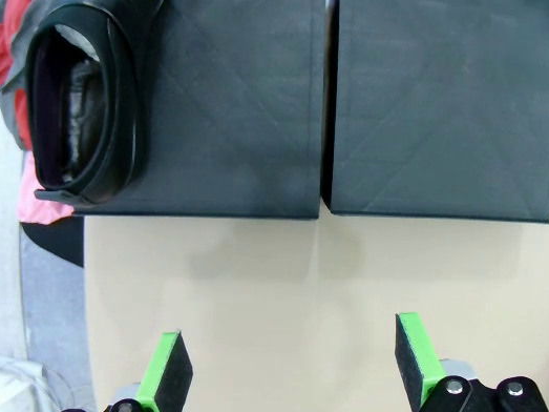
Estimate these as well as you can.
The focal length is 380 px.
Seen from the camera, which is farther off, pixel column 309, row 241 or pixel column 29, row 190?
Answer: pixel column 29, row 190
Seen from the camera, which is farther off, pixel column 426, row 326 or pixel column 75, row 288?
Answer: pixel column 75, row 288
Any idea how far pixel column 426, row 326 is from pixel column 309, row 241?
Answer: 0.150 meters
Where along the depth axis is pixel column 436, row 321, counting from the camera?
Answer: 0.351 meters
